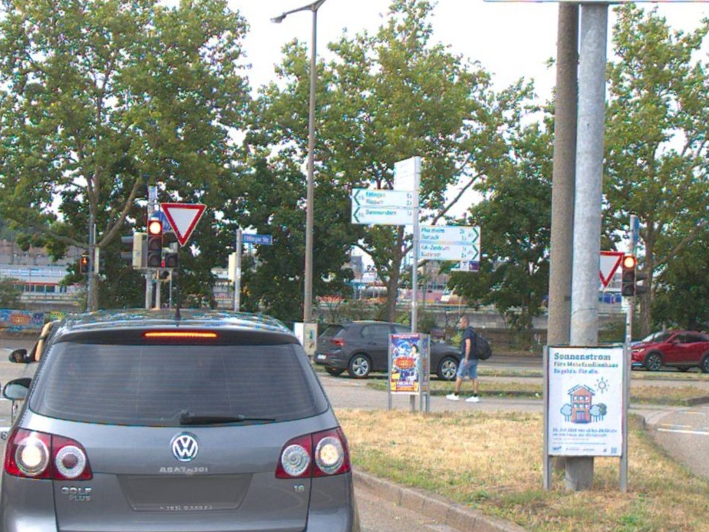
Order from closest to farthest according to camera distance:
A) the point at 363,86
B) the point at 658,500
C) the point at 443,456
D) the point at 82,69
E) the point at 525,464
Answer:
the point at 658,500 → the point at 525,464 → the point at 443,456 → the point at 82,69 → the point at 363,86

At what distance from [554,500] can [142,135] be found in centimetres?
3460

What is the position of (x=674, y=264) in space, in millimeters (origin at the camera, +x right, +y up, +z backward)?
(13488, 26, -53398)

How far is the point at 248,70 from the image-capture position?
43.4 m

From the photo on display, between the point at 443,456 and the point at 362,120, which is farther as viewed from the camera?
the point at 362,120

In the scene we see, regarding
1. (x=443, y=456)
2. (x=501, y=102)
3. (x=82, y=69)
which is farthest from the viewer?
(x=501, y=102)

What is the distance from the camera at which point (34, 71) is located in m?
43.3

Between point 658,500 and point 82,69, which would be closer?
point 658,500

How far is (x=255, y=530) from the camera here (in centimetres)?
530

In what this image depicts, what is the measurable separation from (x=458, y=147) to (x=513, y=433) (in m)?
31.4

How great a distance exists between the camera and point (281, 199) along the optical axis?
158 ft

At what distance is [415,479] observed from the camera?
1065 cm

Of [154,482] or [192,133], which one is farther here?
[192,133]

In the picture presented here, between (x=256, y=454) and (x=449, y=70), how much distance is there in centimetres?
4391

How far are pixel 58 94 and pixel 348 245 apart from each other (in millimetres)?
11540

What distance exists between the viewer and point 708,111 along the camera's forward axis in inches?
2133

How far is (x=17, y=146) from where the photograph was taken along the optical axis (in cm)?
4292

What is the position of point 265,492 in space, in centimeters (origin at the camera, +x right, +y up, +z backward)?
(-39, -93, -532)

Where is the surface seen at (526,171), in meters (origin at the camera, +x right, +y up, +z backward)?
(6.81, 3.57, -49.98)

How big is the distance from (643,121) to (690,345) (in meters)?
8.67

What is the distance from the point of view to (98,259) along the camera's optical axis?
1673 inches

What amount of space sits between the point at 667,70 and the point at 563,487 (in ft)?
147

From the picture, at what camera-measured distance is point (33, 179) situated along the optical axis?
42.5 metres
